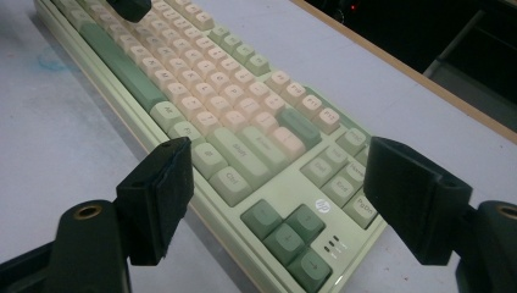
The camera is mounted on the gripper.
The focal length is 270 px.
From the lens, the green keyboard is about 182 mm away.
